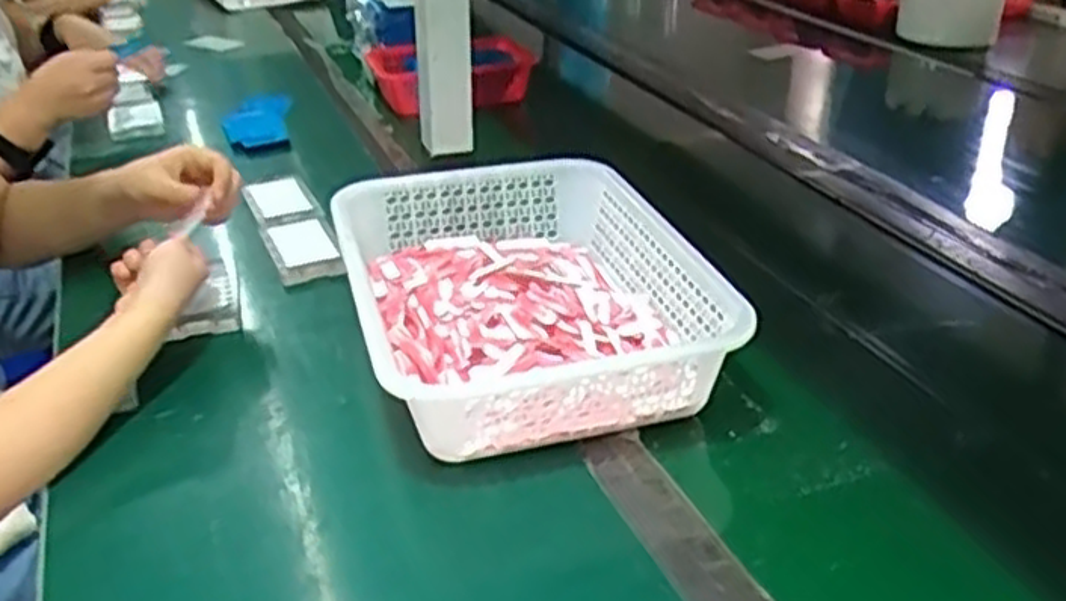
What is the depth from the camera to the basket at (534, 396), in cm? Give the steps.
Edges: (356, 313), (757, 316)
Real span parallel to the image plane ≈ 33.3 cm
Span in pixels = √((757 - 356)² + (316 - 313)²) = 401 px
Focal length ≈ 980 px
Depth = focal length × real span / span in pixels = 980 × 33.3 / 401 = 81.4 cm
